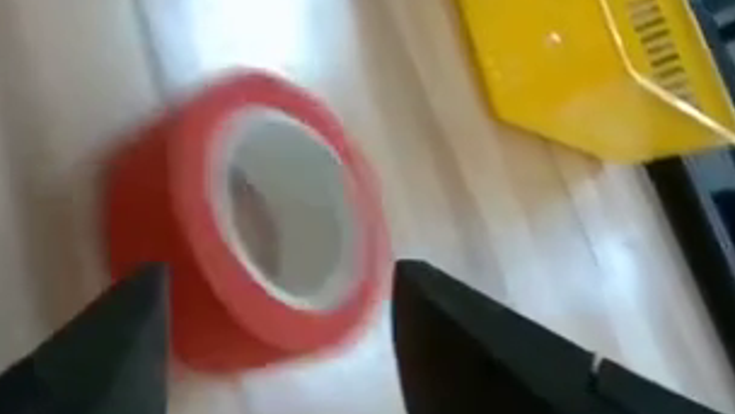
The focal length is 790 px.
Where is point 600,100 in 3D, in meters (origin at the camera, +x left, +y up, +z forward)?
(-0.086, 0.041, 0.318)

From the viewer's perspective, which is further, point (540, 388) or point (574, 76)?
point (574, 76)

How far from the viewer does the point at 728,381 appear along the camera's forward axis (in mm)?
444

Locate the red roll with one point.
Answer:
(252, 223)

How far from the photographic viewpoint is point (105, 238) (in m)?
0.153

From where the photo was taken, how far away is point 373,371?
21.0cm

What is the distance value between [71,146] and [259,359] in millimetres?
58

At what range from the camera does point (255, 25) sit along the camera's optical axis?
223mm

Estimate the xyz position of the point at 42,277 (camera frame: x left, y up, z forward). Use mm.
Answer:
(60, -13, 139)

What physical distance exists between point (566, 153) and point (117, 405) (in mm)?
336

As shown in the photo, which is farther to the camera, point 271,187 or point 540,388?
point 271,187

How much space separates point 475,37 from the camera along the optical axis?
13.30 inches

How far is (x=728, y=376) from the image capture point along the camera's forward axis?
0.446 meters

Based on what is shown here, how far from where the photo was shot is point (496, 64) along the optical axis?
329 mm

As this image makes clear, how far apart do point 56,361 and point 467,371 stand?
1.63 inches

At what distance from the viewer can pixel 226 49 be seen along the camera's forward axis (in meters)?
0.207

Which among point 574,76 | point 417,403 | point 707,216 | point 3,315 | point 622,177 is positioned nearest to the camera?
point 417,403
